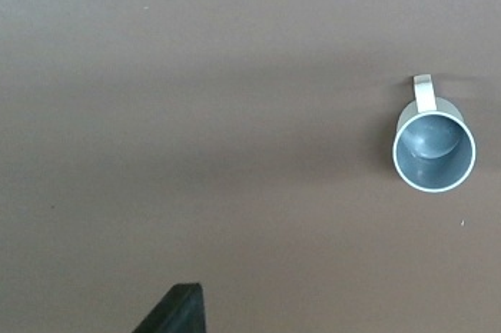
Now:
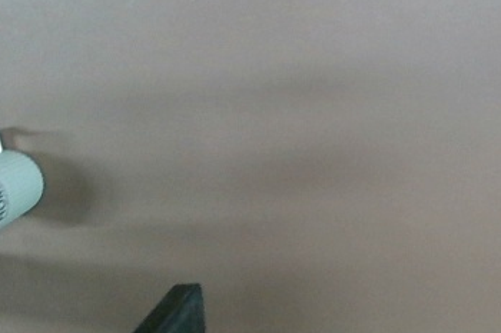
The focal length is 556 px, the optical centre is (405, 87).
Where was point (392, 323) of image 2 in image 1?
[345, 321]
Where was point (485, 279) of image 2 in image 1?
[435, 279]
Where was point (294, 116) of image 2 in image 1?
[245, 121]
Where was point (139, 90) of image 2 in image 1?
[97, 96]
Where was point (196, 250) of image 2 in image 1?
[156, 249]
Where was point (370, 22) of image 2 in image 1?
[316, 29]
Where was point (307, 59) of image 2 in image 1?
[256, 66]
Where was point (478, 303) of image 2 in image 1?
[428, 303]
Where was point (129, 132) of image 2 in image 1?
[89, 135]
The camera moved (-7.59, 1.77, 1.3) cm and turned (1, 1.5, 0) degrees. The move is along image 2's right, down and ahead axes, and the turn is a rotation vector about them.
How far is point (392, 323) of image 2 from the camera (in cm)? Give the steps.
In image 1: (345, 321)
Lens distortion: small
Without the rotation = (345, 321) rotated by (-1, -1.5, 0) degrees = (330, 333)
Shift in x = 330 - 392 = -62 px
Pixels from centre = 330 - 405 = -75 px
Depth = (focal length × move right - pixels from centre × move ahead) / shift = (556 × (-7.59) - (-75) × 1.3) / (-62) = (-4220.04 - (-97.5)) / (-62) = -4122.54 / (-62) = 66.5 cm
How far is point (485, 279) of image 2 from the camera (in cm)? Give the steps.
In image 1: (435, 279)
Lens distortion: small
Without the rotation = (435, 279) rotated by (-1, -1.5, 0) degrees = (421, 290)
Shift in x = 421 - 485 = -64 px
Pixels from centre = 421 - 405 = 16 px
Depth = (focal length × move right - pixels from centre × move ahead) / shift = (556 × (-7.59) - 16 × 1.3) / (-64) = (-4220.04 - 20.8) / (-64) = -4240.84 / (-64) = 66.3 cm
